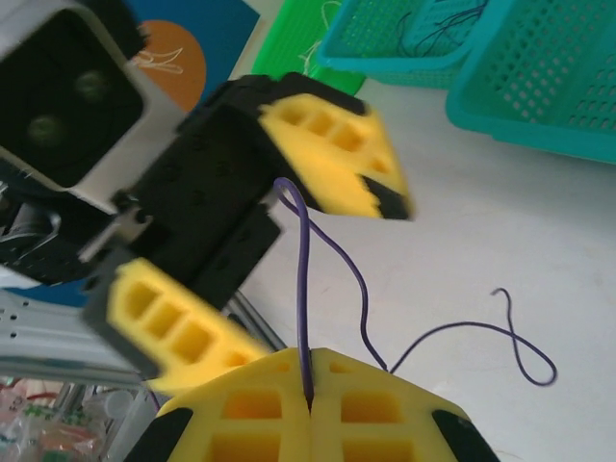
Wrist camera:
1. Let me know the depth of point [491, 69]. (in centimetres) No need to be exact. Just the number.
32
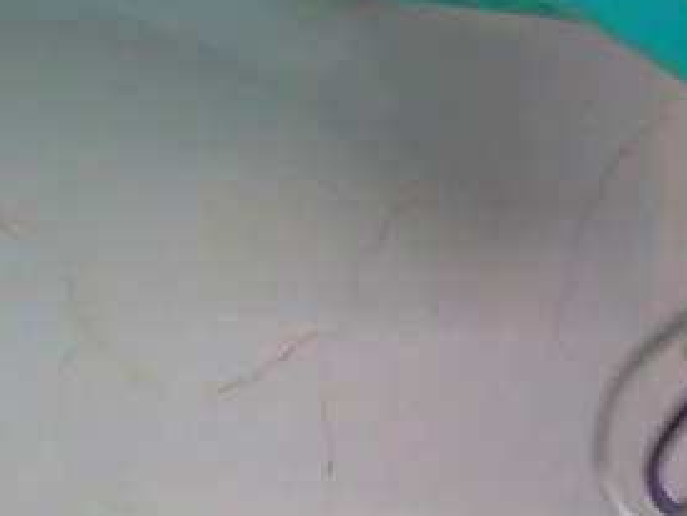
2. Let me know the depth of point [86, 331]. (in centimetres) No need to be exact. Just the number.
21
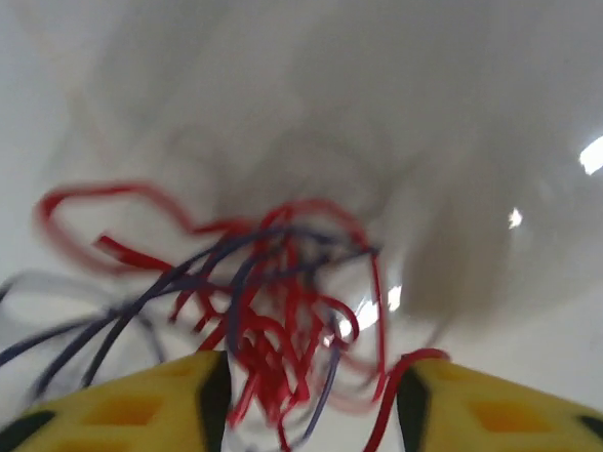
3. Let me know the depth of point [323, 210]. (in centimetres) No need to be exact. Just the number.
9
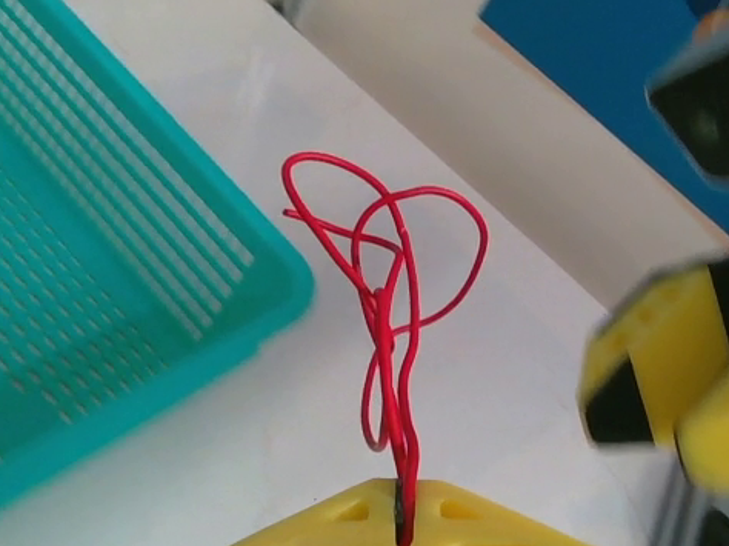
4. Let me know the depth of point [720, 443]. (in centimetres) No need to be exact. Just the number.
12
